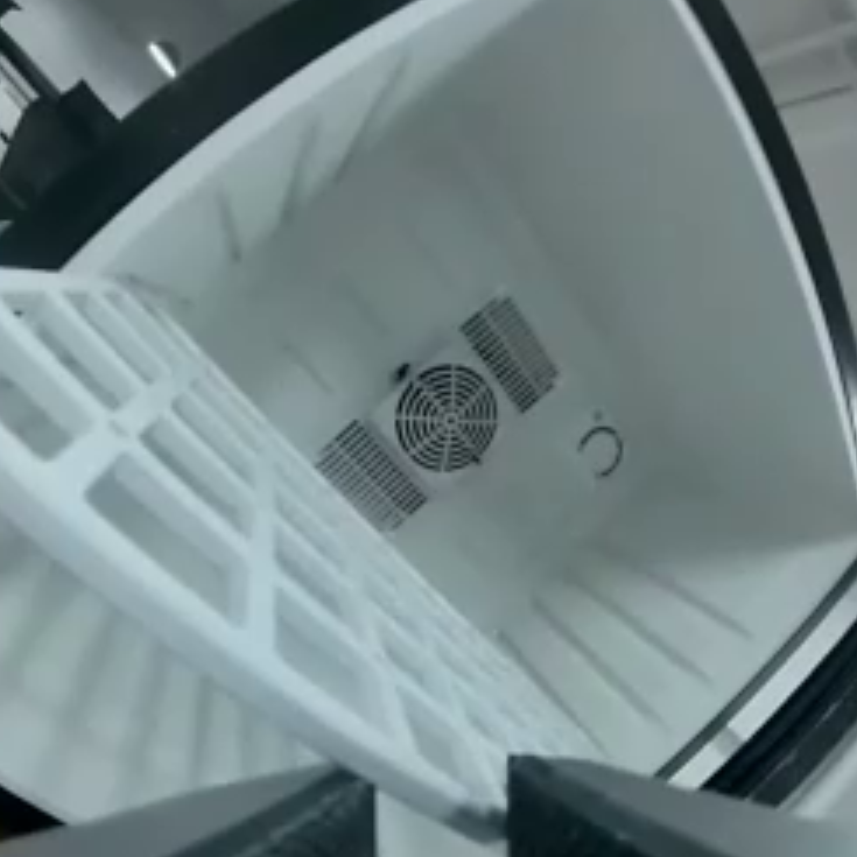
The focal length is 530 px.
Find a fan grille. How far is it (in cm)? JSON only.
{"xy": [445, 407], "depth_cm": 38.3}
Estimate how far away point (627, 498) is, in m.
0.460
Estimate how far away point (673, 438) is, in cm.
42.7
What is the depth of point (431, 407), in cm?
38.0
